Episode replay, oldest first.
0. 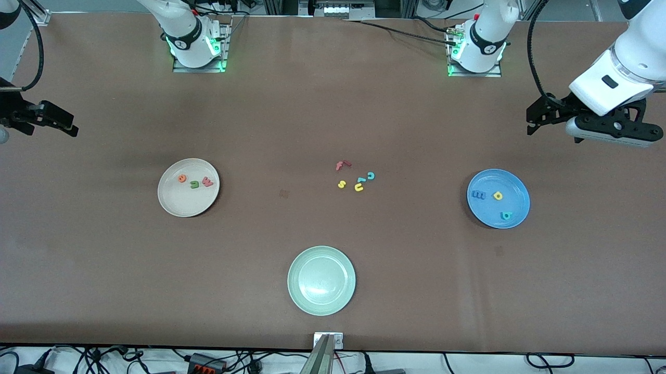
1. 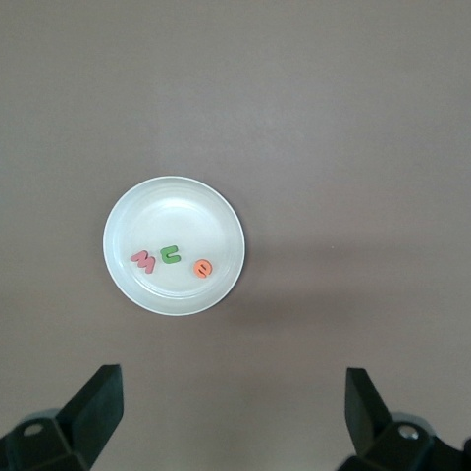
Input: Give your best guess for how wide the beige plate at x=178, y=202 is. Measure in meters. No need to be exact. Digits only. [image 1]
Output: 0.20
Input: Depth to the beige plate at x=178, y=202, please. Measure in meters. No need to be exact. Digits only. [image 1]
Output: 0.54
